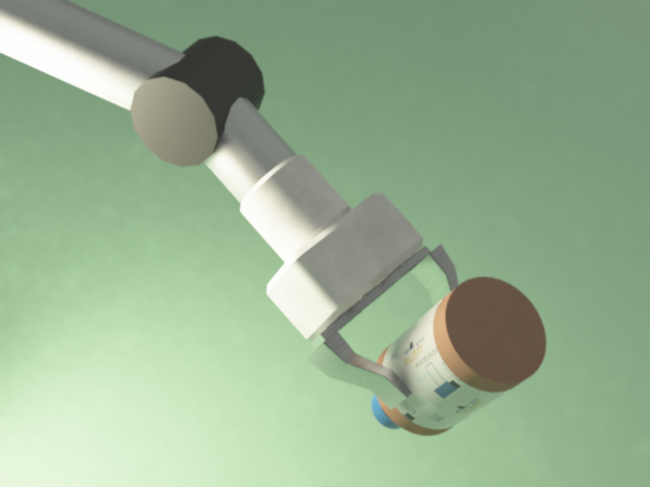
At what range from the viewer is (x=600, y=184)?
4.542 feet

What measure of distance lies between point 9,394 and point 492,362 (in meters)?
0.534

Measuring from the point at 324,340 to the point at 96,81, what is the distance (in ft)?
0.711

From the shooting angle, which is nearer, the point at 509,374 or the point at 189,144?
the point at 509,374

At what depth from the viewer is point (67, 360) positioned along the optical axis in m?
1.031

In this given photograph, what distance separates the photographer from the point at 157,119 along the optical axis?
689 millimetres

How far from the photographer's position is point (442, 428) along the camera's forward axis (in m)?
0.682

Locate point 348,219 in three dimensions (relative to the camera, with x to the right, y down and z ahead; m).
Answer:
(0.014, -0.015, 0.678)

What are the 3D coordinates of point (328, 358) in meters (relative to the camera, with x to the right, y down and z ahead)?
(0.002, 0.069, 0.656)

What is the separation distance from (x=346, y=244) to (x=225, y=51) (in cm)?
15.0

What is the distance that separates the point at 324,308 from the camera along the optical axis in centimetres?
65.5

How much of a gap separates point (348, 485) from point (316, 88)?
69.3 centimetres

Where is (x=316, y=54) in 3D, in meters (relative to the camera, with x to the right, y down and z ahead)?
(-0.012, -0.271, 1.578)

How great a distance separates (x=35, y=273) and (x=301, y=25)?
68.4 cm

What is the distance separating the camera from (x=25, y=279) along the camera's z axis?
3.661 ft

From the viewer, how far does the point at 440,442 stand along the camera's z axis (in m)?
1.001

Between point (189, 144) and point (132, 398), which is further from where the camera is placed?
point (132, 398)

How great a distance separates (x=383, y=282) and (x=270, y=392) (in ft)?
1.201

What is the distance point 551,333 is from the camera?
1.142m

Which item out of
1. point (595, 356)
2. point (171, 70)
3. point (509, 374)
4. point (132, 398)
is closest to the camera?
point (509, 374)

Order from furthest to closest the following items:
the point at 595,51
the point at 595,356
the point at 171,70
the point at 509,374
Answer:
the point at 595,51, the point at 595,356, the point at 171,70, the point at 509,374

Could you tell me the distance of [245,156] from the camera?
0.682 metres

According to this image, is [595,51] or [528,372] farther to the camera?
[595,51]
